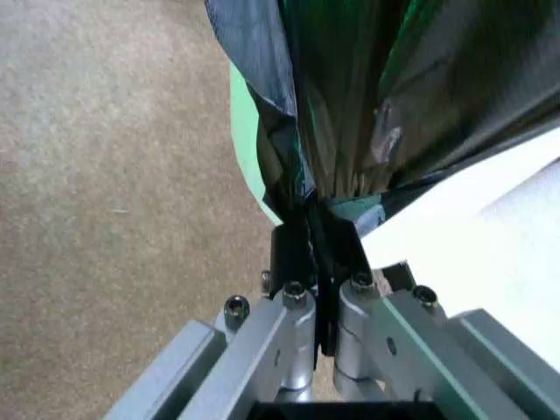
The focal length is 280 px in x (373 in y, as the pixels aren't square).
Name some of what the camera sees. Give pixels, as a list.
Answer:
- trash bin (249, 148)

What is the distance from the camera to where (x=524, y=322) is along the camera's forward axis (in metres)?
0.390

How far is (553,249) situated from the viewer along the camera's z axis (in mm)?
353

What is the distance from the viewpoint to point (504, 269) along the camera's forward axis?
0.396m

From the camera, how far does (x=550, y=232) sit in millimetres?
351

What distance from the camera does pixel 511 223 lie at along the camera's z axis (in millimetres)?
379

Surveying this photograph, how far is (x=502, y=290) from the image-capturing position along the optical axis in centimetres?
40.1

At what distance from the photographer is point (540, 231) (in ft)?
1.175
